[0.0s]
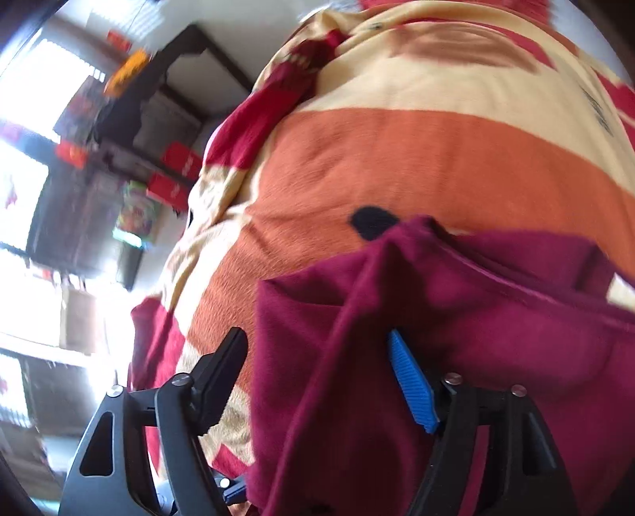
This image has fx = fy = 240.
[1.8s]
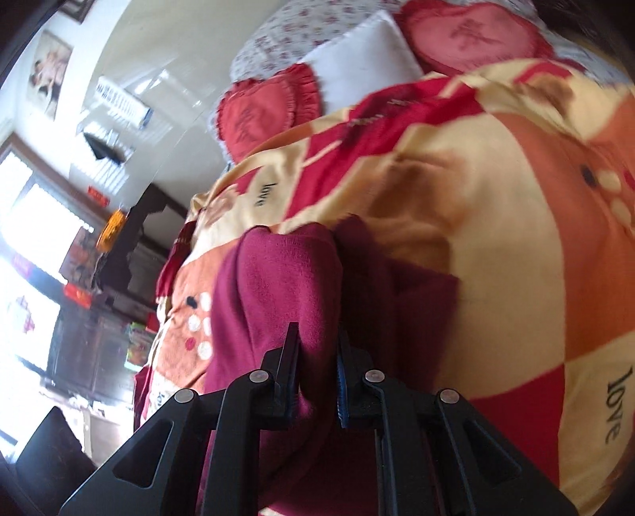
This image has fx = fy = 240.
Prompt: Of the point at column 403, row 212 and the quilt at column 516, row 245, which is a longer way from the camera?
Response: That's the point at column 403, row 212.

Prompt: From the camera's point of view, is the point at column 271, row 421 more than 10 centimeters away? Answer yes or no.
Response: No

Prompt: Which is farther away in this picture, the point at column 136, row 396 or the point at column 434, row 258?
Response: Farther: the point at column 136, row 396

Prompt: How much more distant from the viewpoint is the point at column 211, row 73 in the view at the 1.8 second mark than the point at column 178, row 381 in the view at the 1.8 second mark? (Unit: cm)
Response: It's 49.2 centimeters deeper.

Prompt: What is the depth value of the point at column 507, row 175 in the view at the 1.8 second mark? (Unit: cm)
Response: About 13.7 centimeters.

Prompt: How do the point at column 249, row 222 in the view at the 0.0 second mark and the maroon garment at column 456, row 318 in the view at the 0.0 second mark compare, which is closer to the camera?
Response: The maroon garment at column 456, row 318 in the view at the 0.0 second mark sits closer.

